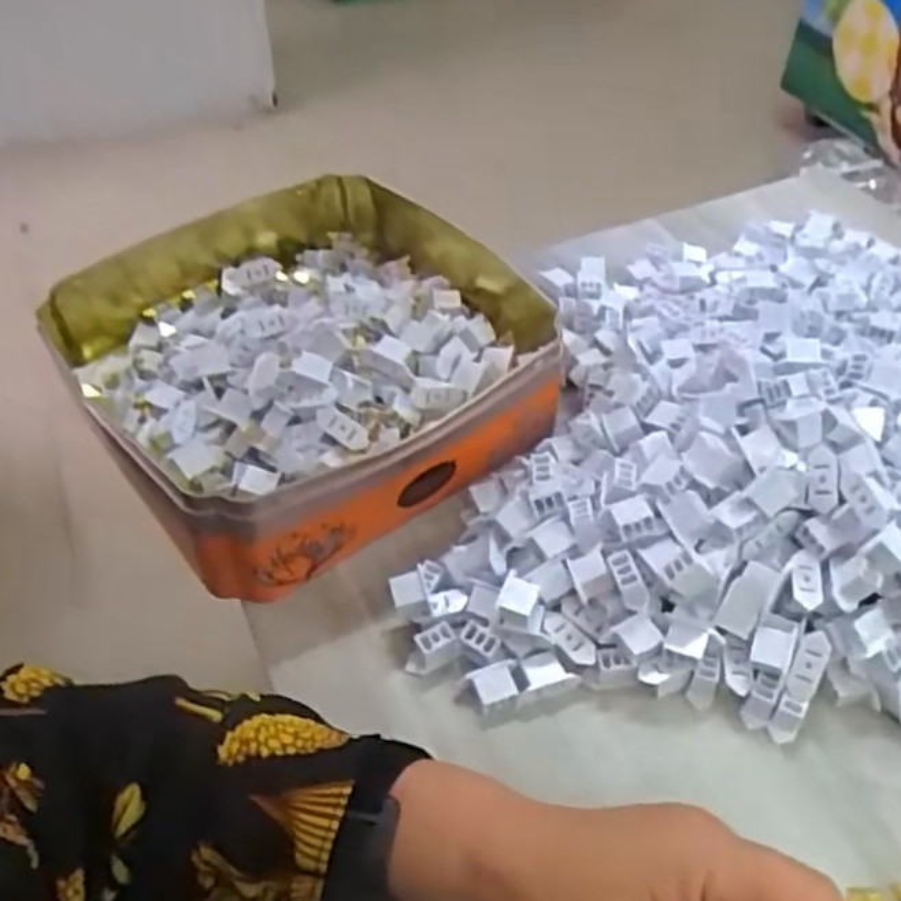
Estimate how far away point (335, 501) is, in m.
0.535
